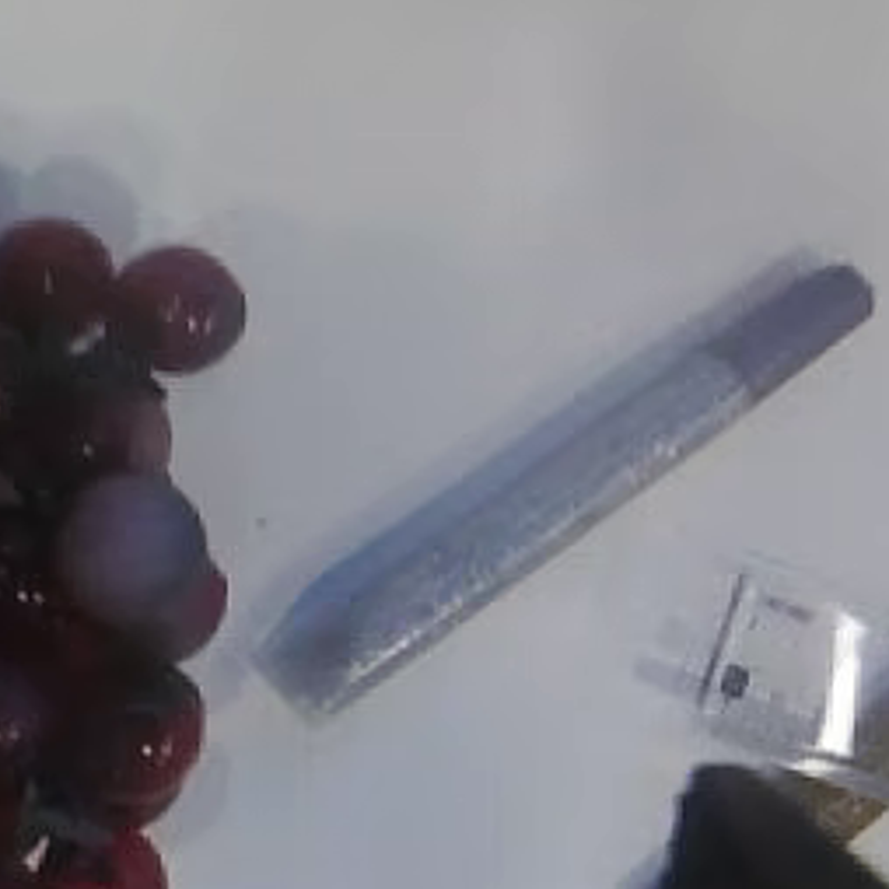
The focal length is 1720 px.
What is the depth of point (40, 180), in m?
0.258
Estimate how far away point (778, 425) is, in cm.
31.5
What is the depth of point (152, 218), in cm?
26.6
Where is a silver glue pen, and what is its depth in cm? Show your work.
Pixel: (607, 446)
Edge pixels: (532, 432), (596, 519)
Size in pixels = sqrt((596 - 532)^2 + (519 - 432)^2) = 108 px
Actual size ≈ 1.9 cm
Depth = focal length * actual size / size in pixels = 1720 * 1.9 / 108 = 30.3 cm
